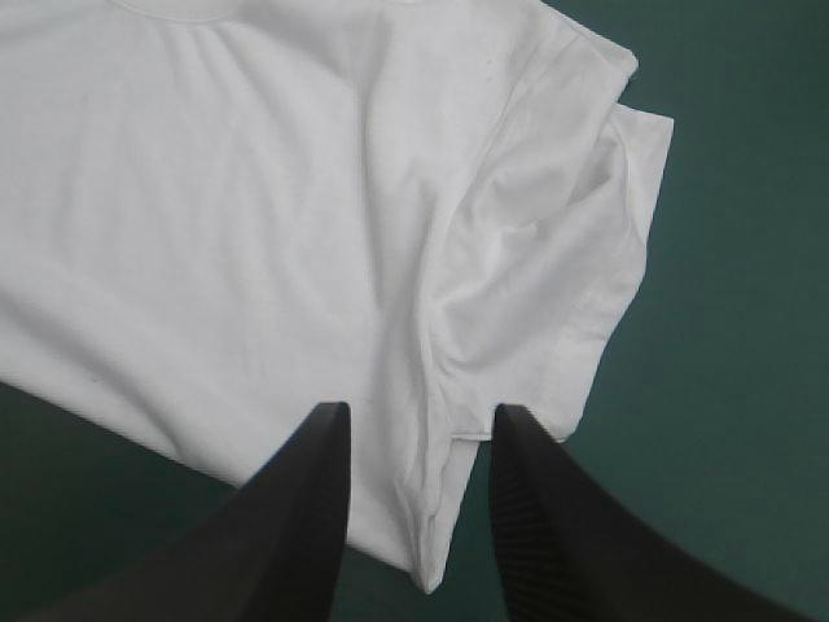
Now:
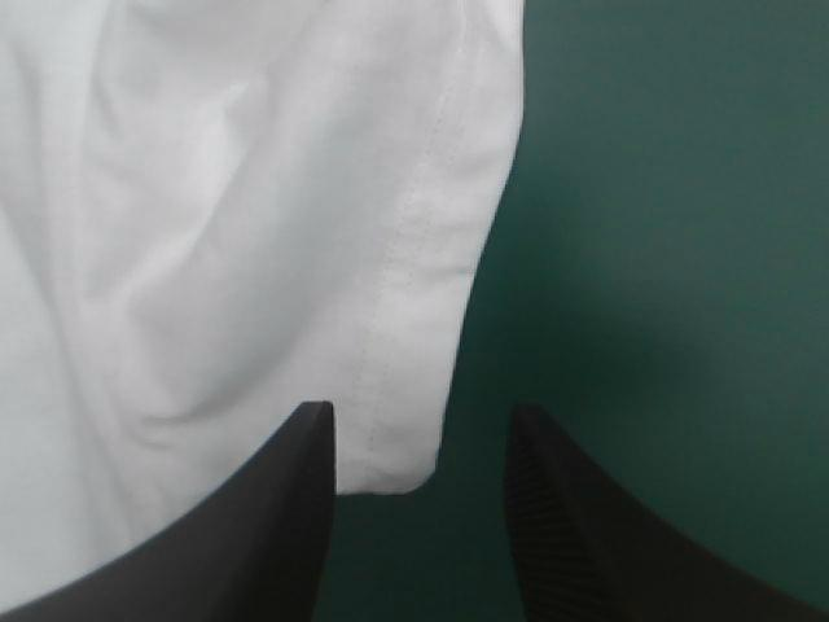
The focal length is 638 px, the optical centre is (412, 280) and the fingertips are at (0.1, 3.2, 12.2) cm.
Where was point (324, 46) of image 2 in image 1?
[576, 216]
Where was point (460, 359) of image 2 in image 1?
[593, 380]
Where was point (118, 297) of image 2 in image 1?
[441, 302]
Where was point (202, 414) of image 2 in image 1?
[470, 366]
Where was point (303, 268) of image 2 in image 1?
[530, 313]
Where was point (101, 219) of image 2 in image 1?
[451, 263]
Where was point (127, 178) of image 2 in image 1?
[467, 249]
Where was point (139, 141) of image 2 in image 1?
[477, 235]
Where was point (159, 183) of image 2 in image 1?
[478, 255]
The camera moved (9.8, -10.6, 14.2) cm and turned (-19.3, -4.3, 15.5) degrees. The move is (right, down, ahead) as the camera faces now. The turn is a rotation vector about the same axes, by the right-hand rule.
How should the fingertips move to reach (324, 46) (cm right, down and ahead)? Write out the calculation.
Same point in image 1: (576, 216)
Lens distortion: small
With the camera's turn undone = (576, 216) rotated by (19.3, 4.3, -15.5) degrees = (591, -76)
Disparity in x = 591 − 324 = 267 px
Pixels from centre = 591 − 412 = 179 px
Depth = (focal length × move right − pixels from centre × move ahead) / disparity = (638 × 9.8 − 179 × 14.2) / 267 = (6252.4 − 2541.8) / 267 = 3710.6 / 267 = 13.9 cm
Right of the camera = (x − centre x) × depth / focal length = (324 − 412) × 13.9 / 638 = -1.9 cm
Down from the camera = (y − centre y) × depth / focal length = (46 − 280) × 13.9 / 638 = -5.1 cm
From the fingertips = (right, down, depth) − fingertips = (-1.9, -5.1, 13.9) − (0.1, 3.2, 12.2) = (-2.0, -8.3, 1.7) cm
Between the fingers? no
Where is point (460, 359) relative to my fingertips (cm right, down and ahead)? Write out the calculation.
Same point in image 1: (593, 380)
Lens distortion: small
With the camera's turn undone = (593, 380) rotated by (19.3, 4.3, -15.5) degrees = (641, 104)
Disparity in y = 104 − 359 = -255 px
Pixels from centre = 104 − 280 = -176 px
Depth = (focal length × move down − pixels from centre × move ahead) / disparity = (638 × (-10.6) − (-176) × 14.2) / (-255) = (-6762.8 − (-2499.2)) / (-255) = -4263.6 / (-255) = 16.7 cm
Right of the camera = (x − centre x) × depth / focal length = (460 − 412) × 16.7 / 638 = 1.3 cm
Down from the camera = (y − centre y) × depth / focal length = (359 − 280) × 16.7 / 638 = 2.1 cm
From the fingertips = (right, down, depth) − fingertips = (1.3, 2.1, 16.7) − (0.1, 3.2, 12.2) = (1.2, -1.1, 4.5) cm
Between the fingers? no
